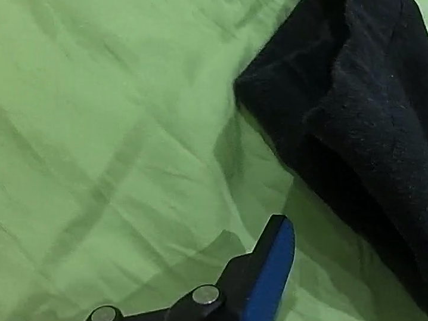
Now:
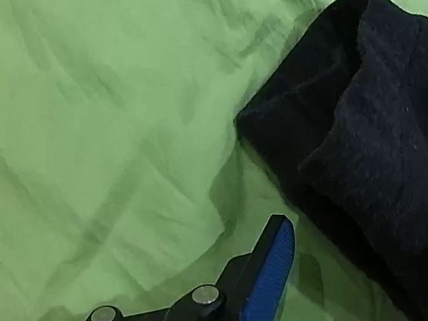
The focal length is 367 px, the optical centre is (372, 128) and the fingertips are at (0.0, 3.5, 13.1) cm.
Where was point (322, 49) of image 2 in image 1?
[309, 24]
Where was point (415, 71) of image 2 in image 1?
[398, 44]
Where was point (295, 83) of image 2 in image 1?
[287, 52]
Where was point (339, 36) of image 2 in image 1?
[325, 13]
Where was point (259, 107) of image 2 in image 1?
[255, 74]
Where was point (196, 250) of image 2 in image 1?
[201, 204]
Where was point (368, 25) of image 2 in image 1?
[355, 1]
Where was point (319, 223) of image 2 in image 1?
[312, 184]
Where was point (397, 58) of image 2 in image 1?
[381, 31]
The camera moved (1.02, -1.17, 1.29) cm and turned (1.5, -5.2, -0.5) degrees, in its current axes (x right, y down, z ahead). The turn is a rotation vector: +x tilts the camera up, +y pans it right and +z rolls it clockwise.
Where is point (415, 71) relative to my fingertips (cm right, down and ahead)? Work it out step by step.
Match in image 1: (398, 44)
Lens distortion: too large to triangulate
Depth ≈ 16.7 cm
Right of the camera = (x − centre x) × depth / focal length = (415 − 372) × 16.7 / 367 = 2.0 cm
Down from the camera = (y − centre y) × depth / focal length = (71 − 128) × 16.7 / 367 = -2.6 cm
Offset = (right, down, depth) − fingertips = (2.0, -2.6, 16.7) − (0.0, 3.5, 13.1) = (2.0, -6.1, 3.6) cm
If I closed now, would that point be between the fingertips? no
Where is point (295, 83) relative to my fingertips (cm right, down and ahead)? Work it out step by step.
Match in image 1: (287, 52)
Lens distortion: small
With the camera's turn undone = (287, 52) rotated by (-1.5, 5.2, 0.5) degrees = (322, 63)
Shift in x = 322 − 295 = 27 px
Pixels from centre = 322 − 372 = -50 px
Depth = (focal length × move right − pixels from centre × move ahead) / shift = (367 × 1.02 − (-50) × 1.29) / 27 = (374.34 − (-64.5)) / 27 = 438.84 / 27 = 16.3 cm
Right of the camera ≈ -3.5 cm
Down from the camera ≈ -2.1 cm
Offset = (right, down, depth) − fingertips = (-3.5, -2.1, 16.3) − (0.0, 3.5, 13.1) = (-3.5, -5.6, 3.2) cm
If I closed now, would that point be between the fingertips? no
